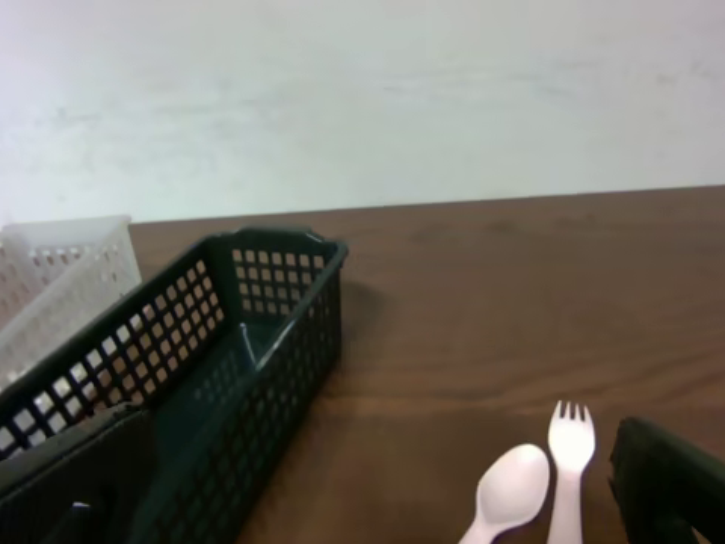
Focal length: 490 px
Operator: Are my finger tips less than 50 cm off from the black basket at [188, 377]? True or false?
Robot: true
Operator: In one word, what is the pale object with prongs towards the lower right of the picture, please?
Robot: Fork
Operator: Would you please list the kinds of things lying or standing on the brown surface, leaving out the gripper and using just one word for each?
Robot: Baskets, spoon, fork
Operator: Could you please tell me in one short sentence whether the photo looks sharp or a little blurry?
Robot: The photo looks a little blurry.
